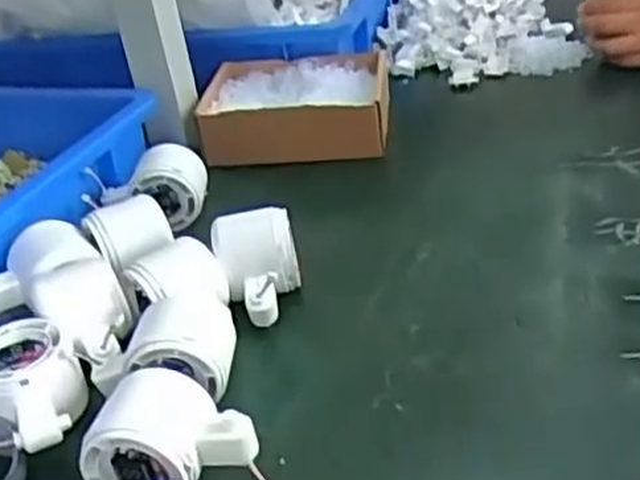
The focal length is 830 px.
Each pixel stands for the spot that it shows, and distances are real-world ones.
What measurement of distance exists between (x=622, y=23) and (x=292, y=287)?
495mm

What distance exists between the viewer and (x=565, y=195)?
0.65m

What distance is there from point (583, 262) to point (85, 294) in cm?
33.6

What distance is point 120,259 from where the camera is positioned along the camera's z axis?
23.42 inches

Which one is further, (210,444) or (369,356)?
(369,356)

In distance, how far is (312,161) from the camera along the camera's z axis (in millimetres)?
771

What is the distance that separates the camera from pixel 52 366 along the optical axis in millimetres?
480

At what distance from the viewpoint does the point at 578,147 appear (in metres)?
0.72

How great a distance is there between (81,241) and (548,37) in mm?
629

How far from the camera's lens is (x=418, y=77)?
0.95m

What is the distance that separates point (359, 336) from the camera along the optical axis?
1.855 ft

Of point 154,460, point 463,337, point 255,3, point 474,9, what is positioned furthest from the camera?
point 474,9

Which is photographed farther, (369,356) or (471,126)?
(471,126)

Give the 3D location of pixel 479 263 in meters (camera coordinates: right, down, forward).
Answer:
(0.115, 0.017, 0.596)

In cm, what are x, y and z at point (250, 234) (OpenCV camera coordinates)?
(-4.7, -0.4, 56.2)

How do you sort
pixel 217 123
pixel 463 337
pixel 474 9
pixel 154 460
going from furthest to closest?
pixel 474 9, pixel 217 123, pixel 463 337, pixel 154 460

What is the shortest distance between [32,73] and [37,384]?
0.64 metres

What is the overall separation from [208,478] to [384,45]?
2.261 feet

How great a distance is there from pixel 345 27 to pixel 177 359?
0.50m

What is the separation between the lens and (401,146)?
794mm

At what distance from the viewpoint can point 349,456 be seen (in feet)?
1.50

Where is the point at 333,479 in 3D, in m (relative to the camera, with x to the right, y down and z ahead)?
(0.007, 0.127, 0.443)

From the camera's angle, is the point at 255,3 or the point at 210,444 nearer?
the point at 210,444
